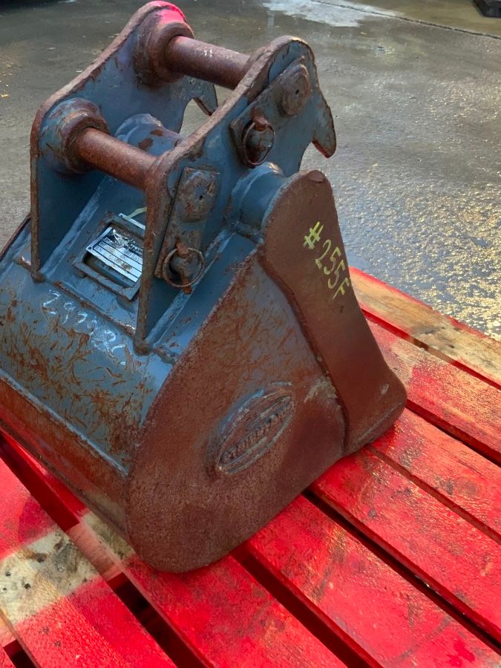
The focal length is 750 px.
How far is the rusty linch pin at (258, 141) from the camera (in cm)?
66.9
